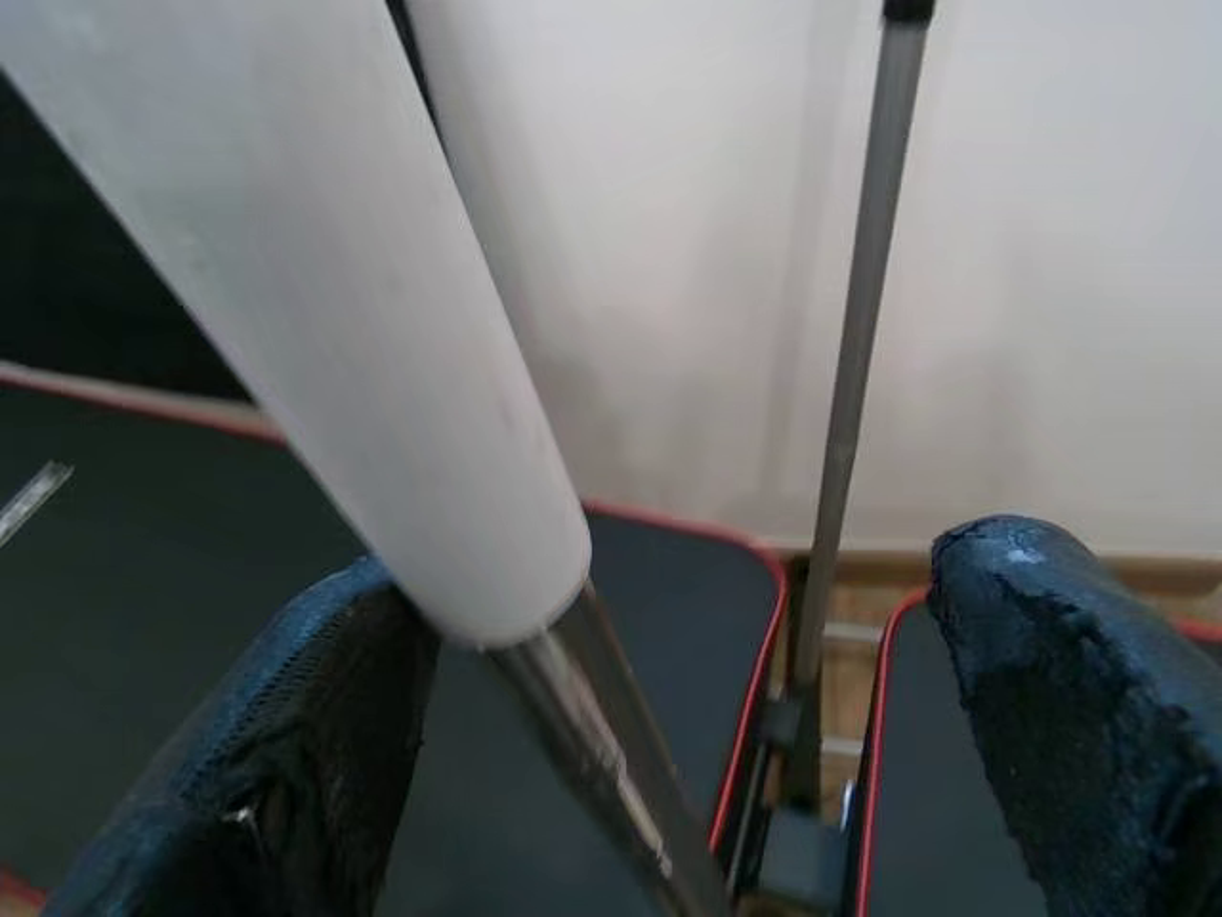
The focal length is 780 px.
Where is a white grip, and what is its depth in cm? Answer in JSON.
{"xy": [256, 138], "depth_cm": 5.4}
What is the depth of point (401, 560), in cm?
7.8
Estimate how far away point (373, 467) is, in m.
0.069
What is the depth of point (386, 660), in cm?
7.8
